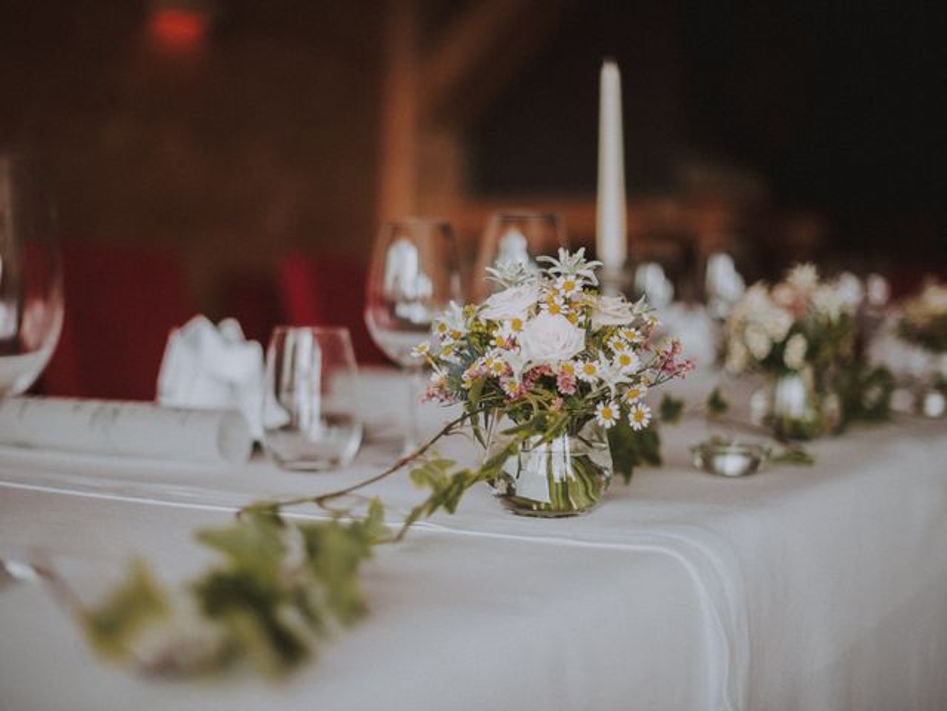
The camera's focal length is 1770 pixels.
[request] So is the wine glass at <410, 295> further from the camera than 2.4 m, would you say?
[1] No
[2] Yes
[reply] 1
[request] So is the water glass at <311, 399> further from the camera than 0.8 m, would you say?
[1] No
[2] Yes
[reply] 2
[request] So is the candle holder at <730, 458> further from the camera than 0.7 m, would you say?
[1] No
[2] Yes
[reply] 2
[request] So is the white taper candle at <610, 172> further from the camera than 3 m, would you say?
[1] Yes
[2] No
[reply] 2
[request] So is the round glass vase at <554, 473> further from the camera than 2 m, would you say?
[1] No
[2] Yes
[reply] 1
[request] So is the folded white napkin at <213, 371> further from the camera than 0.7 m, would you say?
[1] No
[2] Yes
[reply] 2
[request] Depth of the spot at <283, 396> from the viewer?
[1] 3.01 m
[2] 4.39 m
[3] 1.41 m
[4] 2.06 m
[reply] 3
